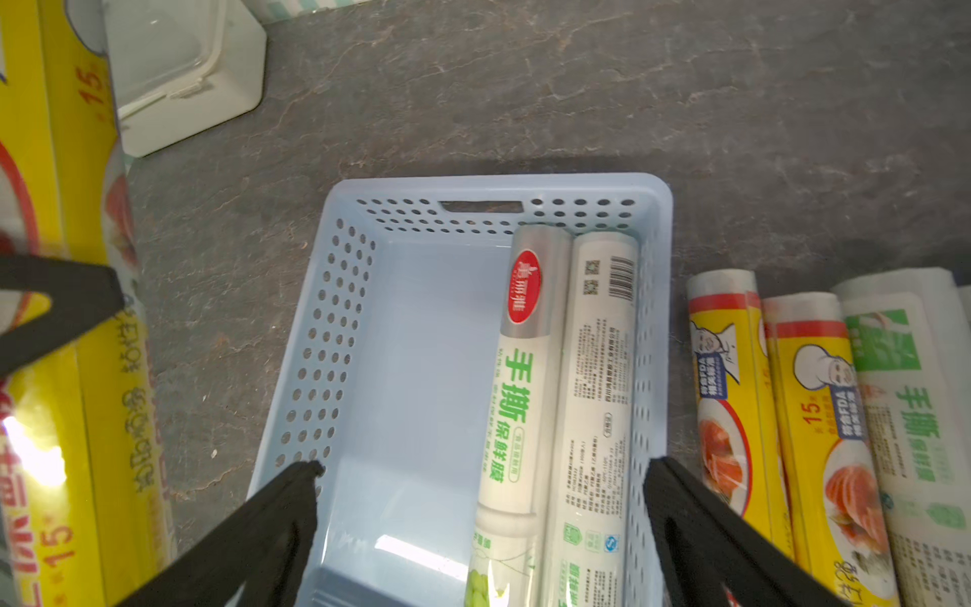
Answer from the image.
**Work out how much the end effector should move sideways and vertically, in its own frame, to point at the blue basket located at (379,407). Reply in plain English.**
You'd move 9.2 cm left and 13.7 cm down.

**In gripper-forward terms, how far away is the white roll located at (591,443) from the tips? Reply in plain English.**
9.2 cm forward.

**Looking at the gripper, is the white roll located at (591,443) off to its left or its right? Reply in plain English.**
From what I can see, right.

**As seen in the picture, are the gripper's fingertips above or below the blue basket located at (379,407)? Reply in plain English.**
In the picture, the gripper's fingertips are below the blue basket located at (379,407).

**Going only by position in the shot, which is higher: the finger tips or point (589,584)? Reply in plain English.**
The finger tips are higher in the shot.

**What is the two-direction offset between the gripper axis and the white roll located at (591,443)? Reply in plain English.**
The gripper should go 7.1 cm right and 8.7 cm down.

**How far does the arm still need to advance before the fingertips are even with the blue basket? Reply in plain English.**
That'd be 17.3 cm.

